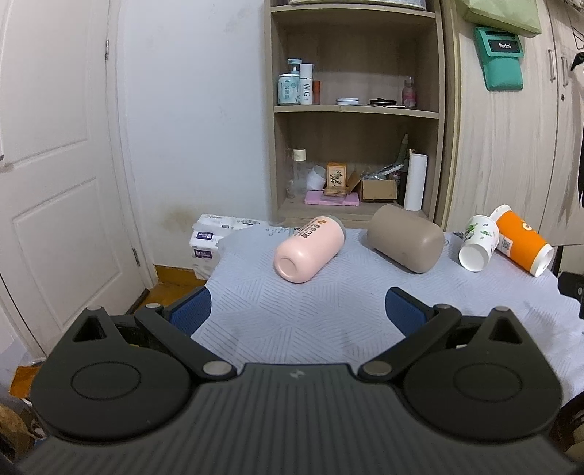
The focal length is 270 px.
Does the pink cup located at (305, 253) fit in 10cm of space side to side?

Yes.

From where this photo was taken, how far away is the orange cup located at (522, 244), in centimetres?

34.1cm.

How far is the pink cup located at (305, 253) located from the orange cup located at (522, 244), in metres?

0.370m.

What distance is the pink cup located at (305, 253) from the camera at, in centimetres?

33.7cm.

